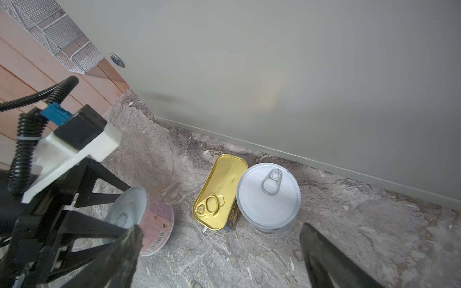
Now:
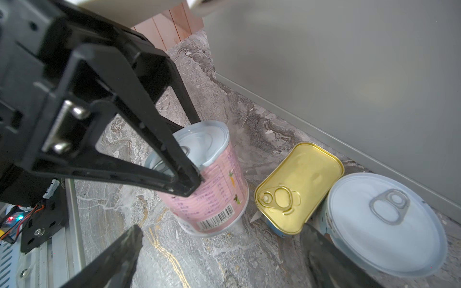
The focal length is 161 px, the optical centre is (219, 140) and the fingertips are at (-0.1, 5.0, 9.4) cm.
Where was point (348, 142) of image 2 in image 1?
[257, 142]
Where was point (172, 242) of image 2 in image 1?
[145, 279]
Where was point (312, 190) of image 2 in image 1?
[231, 189]
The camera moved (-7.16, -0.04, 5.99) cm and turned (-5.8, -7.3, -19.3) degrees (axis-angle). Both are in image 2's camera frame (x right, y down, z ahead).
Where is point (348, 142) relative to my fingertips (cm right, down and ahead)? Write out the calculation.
In image 1: (257, 142)
Lens distortion: small
With the camera's turn undone = (257, 142) rotated by (5.8, 7.3, 19.3) degrees = (279, 142)
Disparity in x = 279 - 348 = -69 px
Pixels from centre = 279 - 219 = 60 px
Depth = (focal length * move right - pixels from centre * move ahead) / disparity = (161 * (-7.16) - 60 * 5.99) / (-69) = (-1152.76 - 359.4) / (-69) = -1512.16 / (-69) = 21.9 cm
Right of the camera: about 17.7 cm
Down from the camera: about 0.2 cm
From the fingertips = (right, down, depth) - fingertips = (17.7, 0.2, 21.9) - (-0.1, 5.0, 9.4) = (17.8, -4.8, 12.5) cm
Between the fingers? no
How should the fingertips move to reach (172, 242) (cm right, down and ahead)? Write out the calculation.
In image 1: (145, 279)
Lens distortion: small, but non-square pixels can throw off triangulation
Depth by eye: about 21.8 cm
Right of the camera: about -6.3 cm
Down from the camera: about 12.8 cm
From the fingertips = (right, down, depth) - fingertips = (-6.3, 12.8, 21.8) - (-0.1, 5.0, 9.4) = (-6.2, 7.8, 12.4) cm
Between the fingers? no
